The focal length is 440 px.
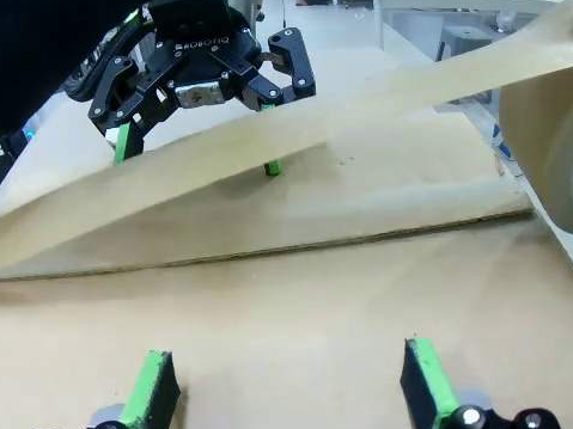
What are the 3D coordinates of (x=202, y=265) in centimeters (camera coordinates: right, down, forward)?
(-4.0, 2.5, 20.7)

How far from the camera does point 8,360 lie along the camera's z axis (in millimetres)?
168

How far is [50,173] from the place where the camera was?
0.470 meters

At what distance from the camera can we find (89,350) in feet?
0.559

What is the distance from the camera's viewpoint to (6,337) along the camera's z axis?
17.9 centimetres

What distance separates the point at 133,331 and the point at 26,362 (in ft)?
0.180

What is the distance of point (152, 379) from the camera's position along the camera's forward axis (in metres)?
0.120

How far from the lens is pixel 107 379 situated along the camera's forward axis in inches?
6.23

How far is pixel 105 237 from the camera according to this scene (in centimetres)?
23.3

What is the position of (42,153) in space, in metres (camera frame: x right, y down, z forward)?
(-0.320, -0.084, 0.510)

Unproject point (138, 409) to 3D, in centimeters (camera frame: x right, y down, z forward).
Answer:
(-4.0, 5.2, 10.5)

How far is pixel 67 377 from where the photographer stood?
16.0cm

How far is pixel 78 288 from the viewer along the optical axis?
0.203 metres
